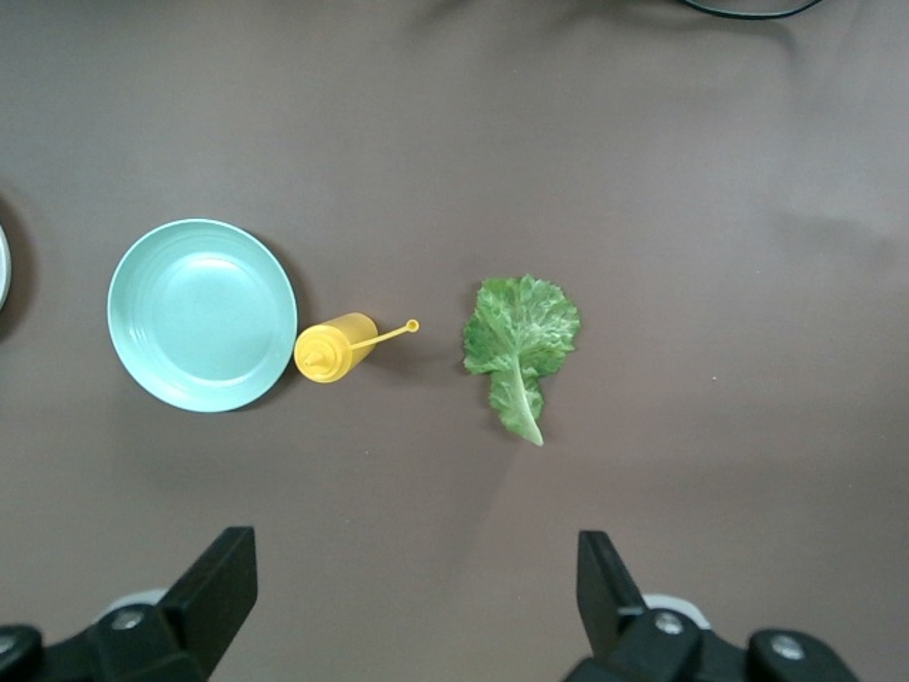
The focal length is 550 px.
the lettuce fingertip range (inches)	16.3
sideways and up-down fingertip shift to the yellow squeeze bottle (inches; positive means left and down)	[3.4, -1.0]
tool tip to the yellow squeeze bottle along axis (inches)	11.0
